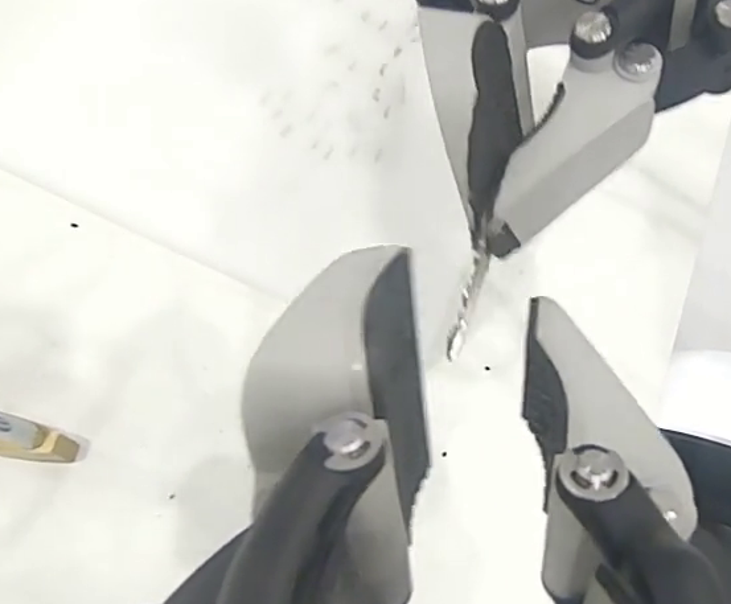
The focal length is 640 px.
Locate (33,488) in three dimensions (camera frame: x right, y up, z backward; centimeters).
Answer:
(-11.8, -6.7, -24.5)

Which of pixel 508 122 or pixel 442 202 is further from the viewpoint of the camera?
pixel 442 202

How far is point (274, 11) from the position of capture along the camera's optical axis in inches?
12.80

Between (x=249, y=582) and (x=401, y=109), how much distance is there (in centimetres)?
28.3

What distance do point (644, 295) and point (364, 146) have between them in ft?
0.548

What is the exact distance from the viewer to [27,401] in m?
0.254

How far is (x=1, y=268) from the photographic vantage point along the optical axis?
0.267 meters

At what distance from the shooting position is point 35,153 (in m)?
0.282

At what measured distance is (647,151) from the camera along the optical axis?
0.357 m

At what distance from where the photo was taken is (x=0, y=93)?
0.287 m

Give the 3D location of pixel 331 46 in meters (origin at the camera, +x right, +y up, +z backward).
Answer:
(-0.016, 0.127, -0.325)

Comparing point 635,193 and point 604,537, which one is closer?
point 604,537

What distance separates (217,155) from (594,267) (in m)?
0.192

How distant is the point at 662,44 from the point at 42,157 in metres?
0.245

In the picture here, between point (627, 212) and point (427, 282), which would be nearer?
point (427, 282)

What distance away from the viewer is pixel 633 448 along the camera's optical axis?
0.091 metres

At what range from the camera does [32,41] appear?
11.71 inches

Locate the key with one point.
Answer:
[476, 274]
